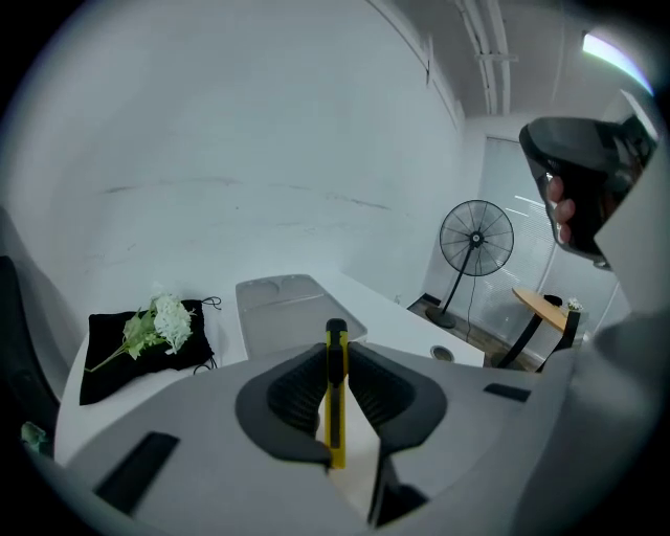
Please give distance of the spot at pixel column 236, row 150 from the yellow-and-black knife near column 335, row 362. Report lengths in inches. 17.9 inches.
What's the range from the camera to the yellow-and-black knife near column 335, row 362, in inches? 3.7 inches.
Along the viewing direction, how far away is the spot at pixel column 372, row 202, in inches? 26.3 inches.
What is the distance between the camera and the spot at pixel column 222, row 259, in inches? 14.3 inches.
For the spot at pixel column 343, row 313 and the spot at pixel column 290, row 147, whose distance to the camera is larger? The spot at pixel column 290, row 147.
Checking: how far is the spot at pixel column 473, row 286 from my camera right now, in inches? 62.5 inches.
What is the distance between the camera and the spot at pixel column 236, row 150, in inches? 11.2 inches.
